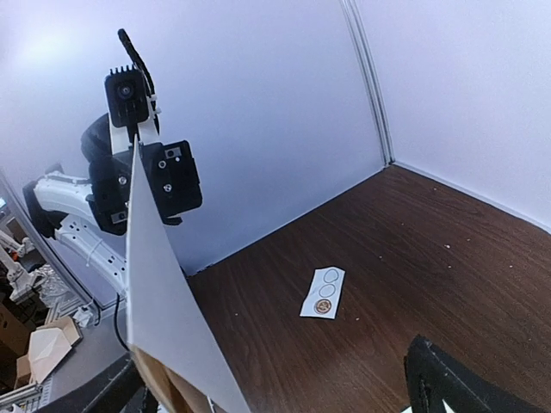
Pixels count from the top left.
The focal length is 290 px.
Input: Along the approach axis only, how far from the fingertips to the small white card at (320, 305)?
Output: Approximately 34 cm.
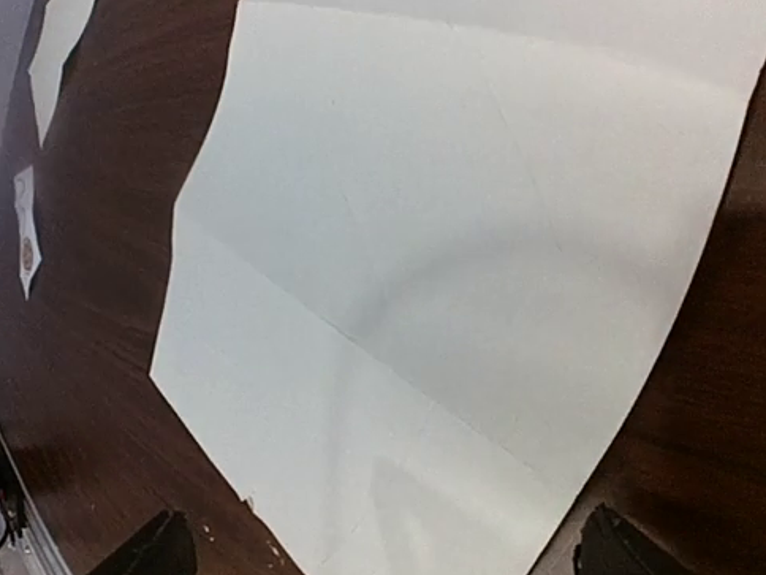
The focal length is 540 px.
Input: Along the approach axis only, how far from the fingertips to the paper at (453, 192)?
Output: Approximately 7 cm.
